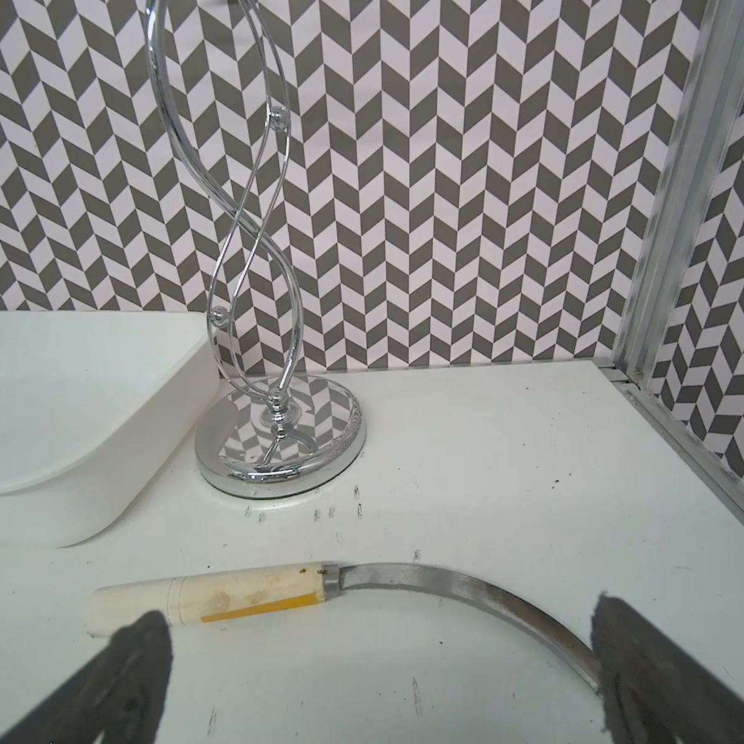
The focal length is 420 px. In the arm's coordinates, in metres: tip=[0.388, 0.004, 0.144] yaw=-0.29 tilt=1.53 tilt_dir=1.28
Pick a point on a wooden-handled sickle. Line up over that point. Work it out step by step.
Wooden-handled sickle: at (244, 596)
Going straight down, the gripper lands: below the image
Gap right in the image ≈ -0.062 m
Gap up in the image ≈ 0.086 m
Image right, in the arm's axes = (cos(yaw), sin(yaw)) = (cos(-0.29), sin(-0.29)) = (0.958, -0.286)
Image up, in the arm's axes = (-sin(yaw), cos(yaw)) = (0.286, 0.958)
Move = gap right × image right + gap up × image up = -0.062 × (0.958, -0.286) + 0.086 × (0.286, 0.958) = (-0.035, 0.100) m
Target = tip + move = (0.388, 0.004) + (-0.035, 0.100) = (0.353, 0.104) m
Distance to move = √((-0.035)² + 0.100²) = 0.106 m
Lined up to begin with (within 0.02 m)? 0.106 ≥ 0.02, so no
